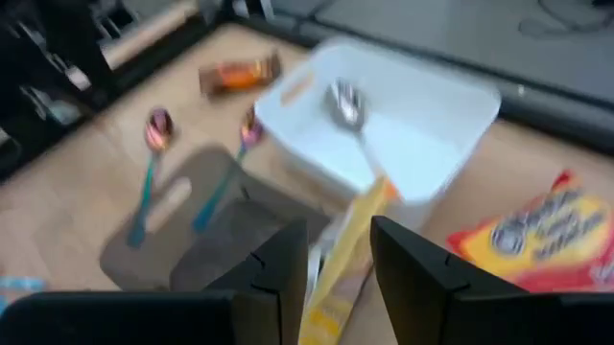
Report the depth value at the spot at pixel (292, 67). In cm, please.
47.3 cm

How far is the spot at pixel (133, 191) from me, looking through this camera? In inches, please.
15.3 in

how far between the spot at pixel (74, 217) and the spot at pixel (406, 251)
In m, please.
0.441 m

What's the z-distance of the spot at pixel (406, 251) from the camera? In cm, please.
7.6 cm

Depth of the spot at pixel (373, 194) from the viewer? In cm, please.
17.0 cm

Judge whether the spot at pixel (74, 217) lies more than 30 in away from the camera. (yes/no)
No

